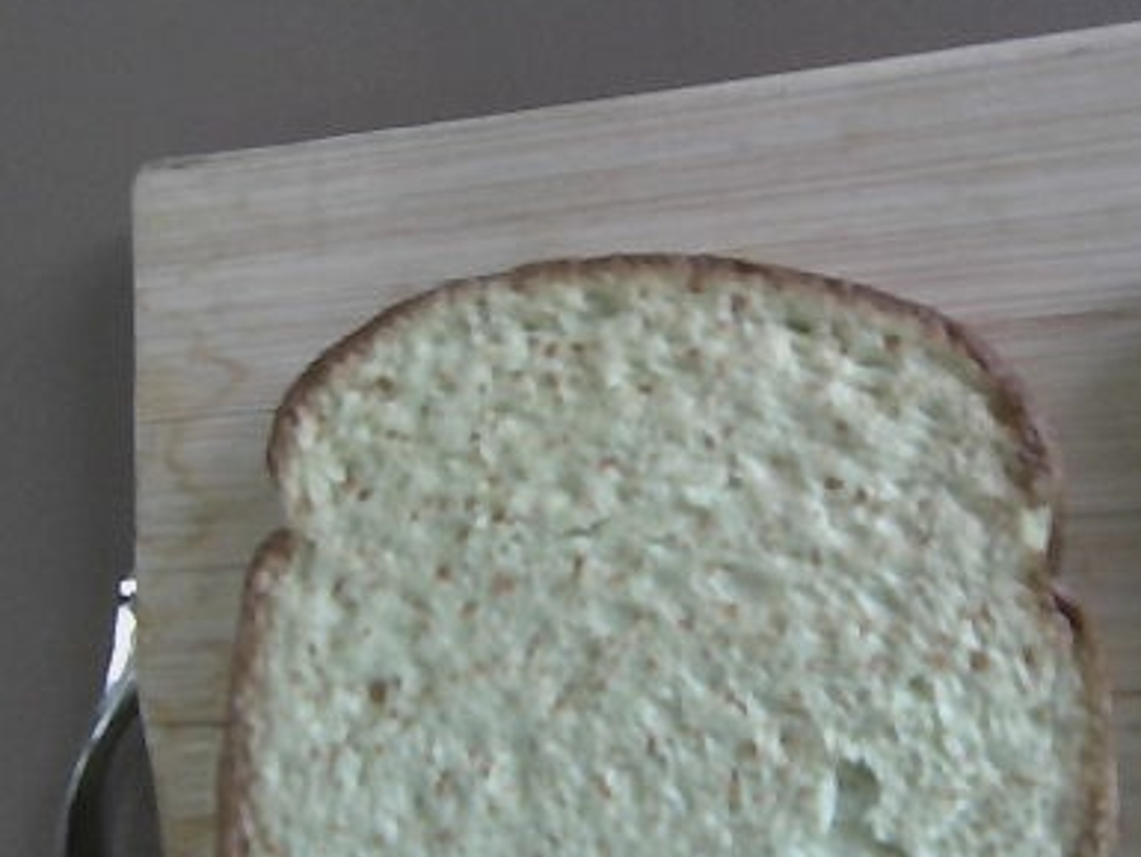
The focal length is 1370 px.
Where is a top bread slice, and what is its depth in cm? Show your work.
Position in the image: (665, 778)
Edges: (232, 686), (1100, 686)
Apparent size = 1100 - 232 = 868 px
Physical size ≈ 10.8 cm
Distance = focal length × physical size / apparent size = 1370 × 10.8 / 868 = 17.0 cm
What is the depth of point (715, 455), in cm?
16.5
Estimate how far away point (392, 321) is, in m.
0.177
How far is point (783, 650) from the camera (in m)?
0.160
